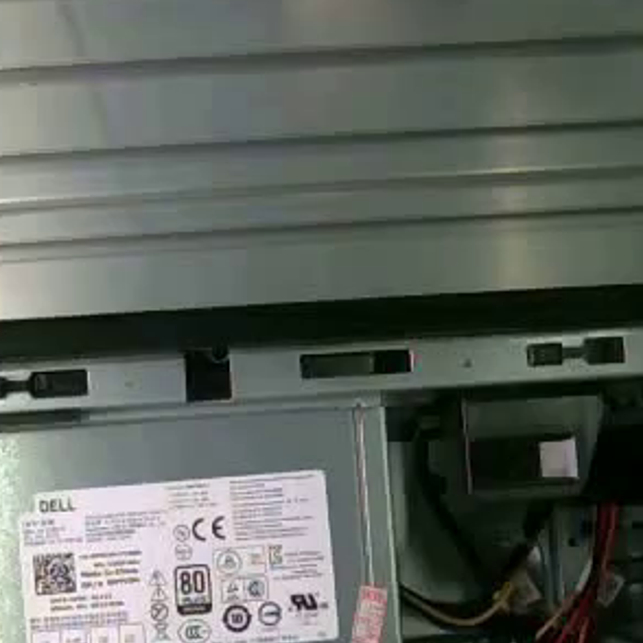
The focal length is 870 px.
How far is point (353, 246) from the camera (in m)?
0.38
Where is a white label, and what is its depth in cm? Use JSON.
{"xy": [204, 563], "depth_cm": 21.6}
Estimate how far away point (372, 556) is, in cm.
21.7
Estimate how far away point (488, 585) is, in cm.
36.2
